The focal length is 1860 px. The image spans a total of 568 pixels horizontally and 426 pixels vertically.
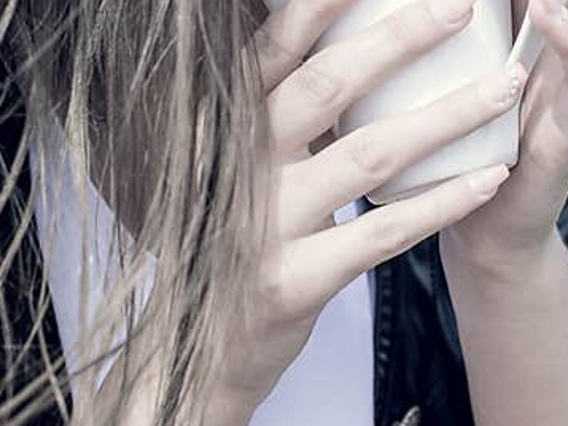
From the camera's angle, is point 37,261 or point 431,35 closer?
point 431,35

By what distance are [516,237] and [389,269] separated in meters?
0.22

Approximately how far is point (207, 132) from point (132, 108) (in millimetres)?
102

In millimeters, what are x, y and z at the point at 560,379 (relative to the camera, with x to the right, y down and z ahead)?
(254, 153, 1709)

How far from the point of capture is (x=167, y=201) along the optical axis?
1.49 meters

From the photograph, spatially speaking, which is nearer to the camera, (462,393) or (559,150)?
(559,150)

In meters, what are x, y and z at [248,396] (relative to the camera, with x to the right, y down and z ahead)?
(-0.03, 0.15, 1.51)

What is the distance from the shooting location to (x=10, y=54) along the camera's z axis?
5.33 feet

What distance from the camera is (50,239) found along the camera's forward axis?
1663mm

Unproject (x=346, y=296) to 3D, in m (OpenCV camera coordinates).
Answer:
(0.06, 0.08, 1.83)

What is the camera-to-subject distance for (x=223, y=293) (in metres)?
1.46

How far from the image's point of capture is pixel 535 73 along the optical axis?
5.25 ft

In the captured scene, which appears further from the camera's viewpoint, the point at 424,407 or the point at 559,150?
the point at 424,407

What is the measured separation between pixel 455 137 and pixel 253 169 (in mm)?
160

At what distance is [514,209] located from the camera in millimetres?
1615

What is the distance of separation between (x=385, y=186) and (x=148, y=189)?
0.20 m

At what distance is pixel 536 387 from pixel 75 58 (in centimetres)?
52

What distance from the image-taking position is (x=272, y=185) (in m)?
1.46

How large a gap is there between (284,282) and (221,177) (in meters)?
0.09

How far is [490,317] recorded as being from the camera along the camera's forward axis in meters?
1.69

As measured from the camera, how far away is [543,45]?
154 cm
